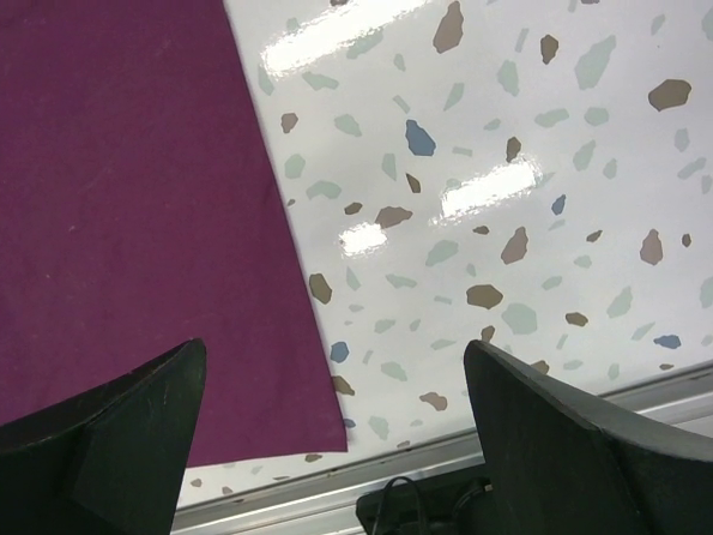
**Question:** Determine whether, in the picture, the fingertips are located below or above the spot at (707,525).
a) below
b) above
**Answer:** b) above

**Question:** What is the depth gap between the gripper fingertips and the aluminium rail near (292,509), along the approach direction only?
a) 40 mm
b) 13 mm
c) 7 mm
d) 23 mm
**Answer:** d) 23 mm

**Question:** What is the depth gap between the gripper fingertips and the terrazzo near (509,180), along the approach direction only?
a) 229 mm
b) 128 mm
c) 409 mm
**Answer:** b) 128 mm

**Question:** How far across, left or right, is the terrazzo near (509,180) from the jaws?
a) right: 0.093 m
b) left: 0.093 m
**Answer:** a) right: 0.093 m

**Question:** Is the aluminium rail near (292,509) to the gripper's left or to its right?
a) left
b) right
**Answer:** a) left

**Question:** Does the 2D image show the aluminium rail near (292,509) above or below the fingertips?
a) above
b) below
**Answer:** b) below

